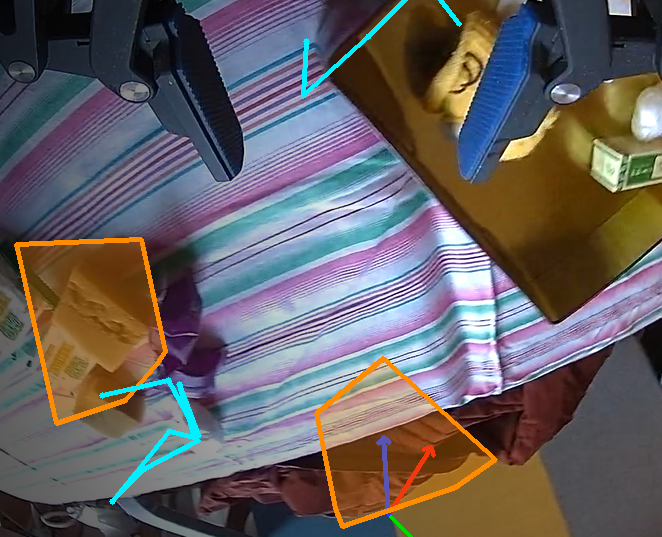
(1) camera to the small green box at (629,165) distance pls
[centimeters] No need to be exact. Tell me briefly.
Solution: 24 centimetres or so.
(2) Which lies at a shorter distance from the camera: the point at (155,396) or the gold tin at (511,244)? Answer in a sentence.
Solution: The gold tin at (511,244) is closer to the camera.
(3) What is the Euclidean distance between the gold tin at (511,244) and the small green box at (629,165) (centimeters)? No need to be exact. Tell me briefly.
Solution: Around 12 centimetres, point to point.
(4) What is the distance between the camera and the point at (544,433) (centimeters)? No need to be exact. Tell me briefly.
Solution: Depth: 55 centimetres.
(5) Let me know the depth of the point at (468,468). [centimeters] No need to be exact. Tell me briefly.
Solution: Looks like 86 centimetres.
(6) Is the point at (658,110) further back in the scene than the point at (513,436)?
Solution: no
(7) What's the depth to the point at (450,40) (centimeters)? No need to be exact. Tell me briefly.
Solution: Estimated at 20 centimetres.
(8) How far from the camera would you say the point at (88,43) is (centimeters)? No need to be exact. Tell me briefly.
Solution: 7 centimetres from the camera.
